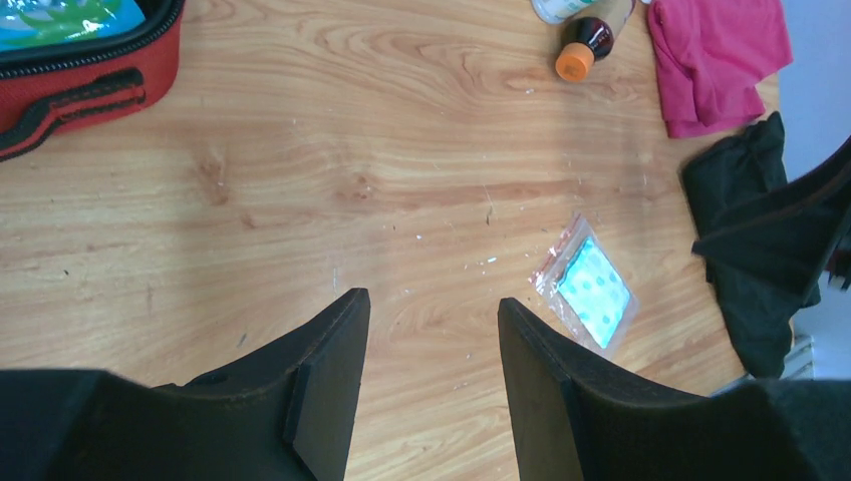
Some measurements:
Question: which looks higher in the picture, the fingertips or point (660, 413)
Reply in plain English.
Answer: In the picture, the fingertips appear higher than point (660, 413).

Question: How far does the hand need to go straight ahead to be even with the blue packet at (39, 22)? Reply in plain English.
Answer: Along the tool axis, the blue packet at (39, 22) sits beyond the tool tip by 3.1 inches.

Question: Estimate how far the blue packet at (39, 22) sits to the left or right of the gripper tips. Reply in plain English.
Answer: The sideways correction needed to align the end effector with the blue packet at (39, 22) is 5.7 inches to the left.

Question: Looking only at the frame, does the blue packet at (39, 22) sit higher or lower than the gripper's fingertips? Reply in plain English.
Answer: The blue packet at (39, 22) is higher in the frame.

